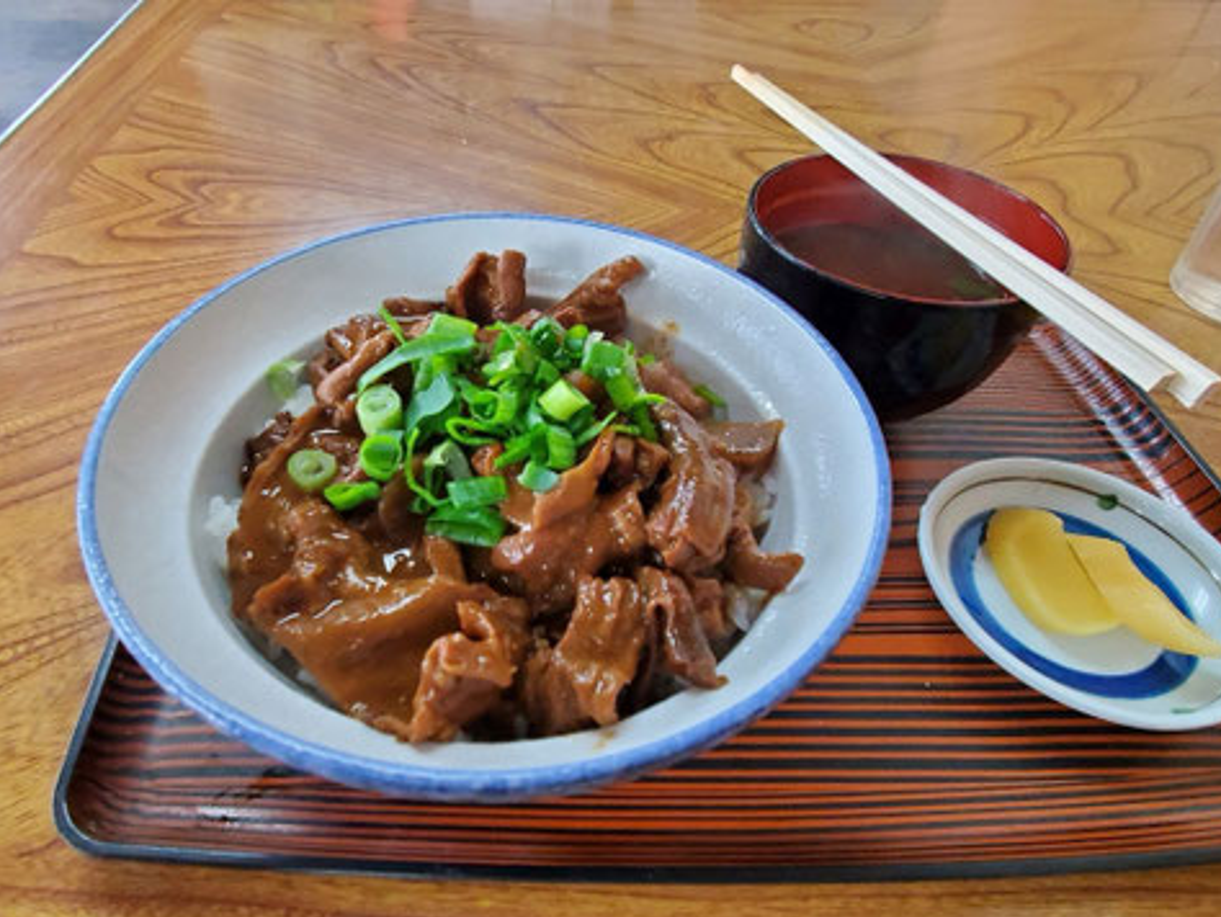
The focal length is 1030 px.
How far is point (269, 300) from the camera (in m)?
0.284
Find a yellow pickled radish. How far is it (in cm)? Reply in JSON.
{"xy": [1139, 598], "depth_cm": 25.8}
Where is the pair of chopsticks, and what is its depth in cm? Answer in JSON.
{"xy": [1000, 256], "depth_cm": 27.2}
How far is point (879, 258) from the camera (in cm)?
31.0
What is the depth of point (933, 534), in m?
0.283
